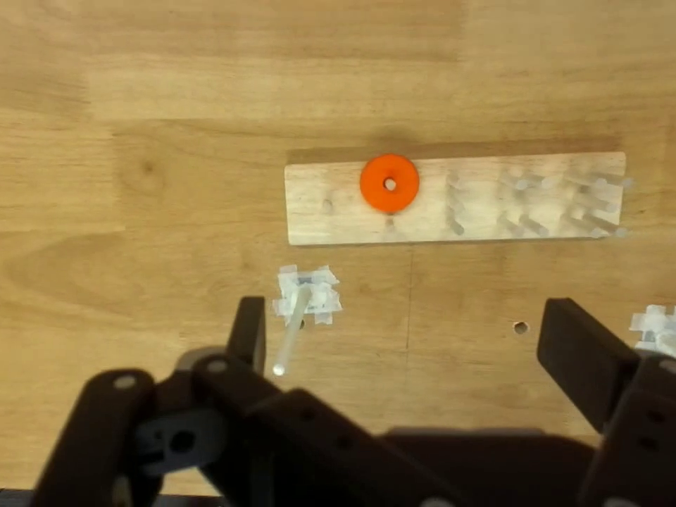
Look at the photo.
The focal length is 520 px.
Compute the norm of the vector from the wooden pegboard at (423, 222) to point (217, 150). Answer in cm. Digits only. 15.0
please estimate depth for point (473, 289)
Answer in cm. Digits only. 37.7
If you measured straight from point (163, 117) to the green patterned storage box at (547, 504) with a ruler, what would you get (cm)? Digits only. not in view
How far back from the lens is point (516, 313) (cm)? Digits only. 38.1
